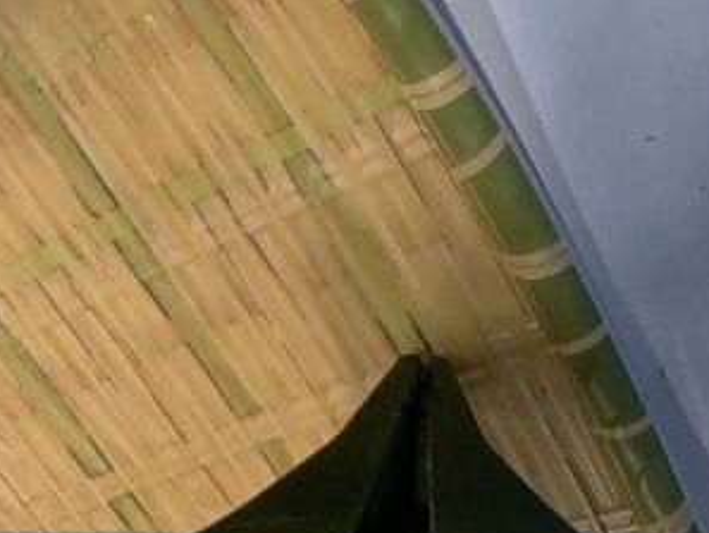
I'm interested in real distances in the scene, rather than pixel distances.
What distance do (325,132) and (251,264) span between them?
1.00 inches

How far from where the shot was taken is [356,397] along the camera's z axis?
15.3 cm

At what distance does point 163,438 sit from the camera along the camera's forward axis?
0.542 ft

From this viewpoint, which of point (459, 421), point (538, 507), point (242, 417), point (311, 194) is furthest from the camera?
point (242, 417)

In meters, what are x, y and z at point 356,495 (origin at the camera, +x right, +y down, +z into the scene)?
(0.000, 0.022, 0.090)

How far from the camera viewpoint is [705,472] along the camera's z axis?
0.144m

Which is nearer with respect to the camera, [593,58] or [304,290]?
[593,58]

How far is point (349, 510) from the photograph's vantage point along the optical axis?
0.284 feet

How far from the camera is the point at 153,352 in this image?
15.8 centimetres

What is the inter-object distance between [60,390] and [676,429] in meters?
0.103

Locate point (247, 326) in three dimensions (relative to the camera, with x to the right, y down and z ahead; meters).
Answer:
(-0.017, 0.009, 0.151)

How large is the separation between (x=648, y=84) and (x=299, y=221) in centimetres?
5.4

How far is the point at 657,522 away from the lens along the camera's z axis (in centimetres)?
14.6

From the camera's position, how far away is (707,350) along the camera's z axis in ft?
0.438

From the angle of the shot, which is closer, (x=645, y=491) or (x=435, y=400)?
(x=435, y=400)

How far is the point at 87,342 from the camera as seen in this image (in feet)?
0.526

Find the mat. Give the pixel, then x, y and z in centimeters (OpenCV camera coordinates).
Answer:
(37,168), at (-4.8, -1.5, 14.8)

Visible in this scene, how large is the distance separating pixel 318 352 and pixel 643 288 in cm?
5.1
